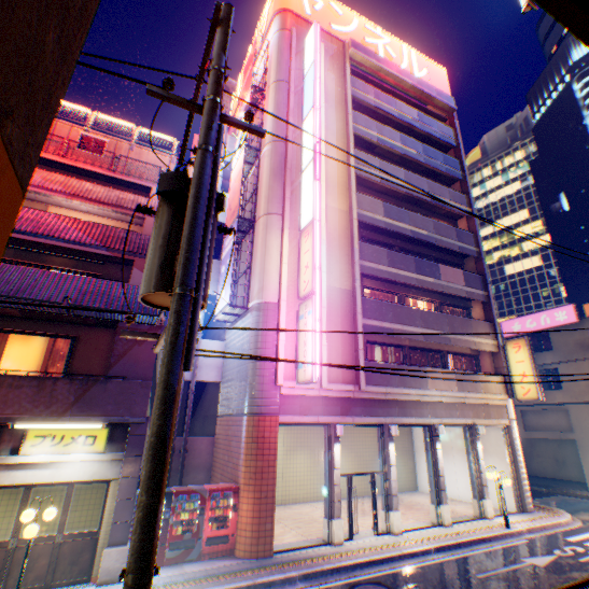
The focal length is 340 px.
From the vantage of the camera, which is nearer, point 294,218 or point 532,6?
point 532,6

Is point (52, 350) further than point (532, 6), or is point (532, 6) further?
point (52, 350)

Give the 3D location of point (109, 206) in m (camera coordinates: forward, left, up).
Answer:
(16.60, 8.73, 4.22)

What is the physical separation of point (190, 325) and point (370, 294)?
17832 mm

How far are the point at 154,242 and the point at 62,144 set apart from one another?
19.1 m

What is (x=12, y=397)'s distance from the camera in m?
9.81

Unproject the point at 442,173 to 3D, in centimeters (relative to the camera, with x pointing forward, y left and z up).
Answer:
(2451, -1087, 891)

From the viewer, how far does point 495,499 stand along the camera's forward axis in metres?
19.1

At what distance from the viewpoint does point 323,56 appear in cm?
2141

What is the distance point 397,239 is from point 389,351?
722 cm

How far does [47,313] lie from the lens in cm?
1111

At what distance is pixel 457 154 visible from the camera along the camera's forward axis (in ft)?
84.1

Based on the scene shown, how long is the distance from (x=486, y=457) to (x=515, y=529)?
535 centimetres

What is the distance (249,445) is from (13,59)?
13.7m

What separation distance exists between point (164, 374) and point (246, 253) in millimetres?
15165

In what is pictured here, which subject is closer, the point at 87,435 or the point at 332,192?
the point at 87,435

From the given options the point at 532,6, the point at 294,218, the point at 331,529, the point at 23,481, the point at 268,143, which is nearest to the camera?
the point at 532,6

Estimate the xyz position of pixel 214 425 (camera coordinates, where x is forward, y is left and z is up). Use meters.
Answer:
(17.65, 3.93, -6.50)

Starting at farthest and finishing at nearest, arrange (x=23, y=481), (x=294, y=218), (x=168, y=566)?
1. (x=294, y=218)
2. (x=168, y=566)
3. (x=23, y=481)

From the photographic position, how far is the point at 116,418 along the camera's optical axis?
1068cm

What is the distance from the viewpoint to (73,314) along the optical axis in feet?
36.0

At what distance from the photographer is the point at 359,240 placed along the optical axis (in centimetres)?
1816

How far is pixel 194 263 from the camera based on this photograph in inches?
142
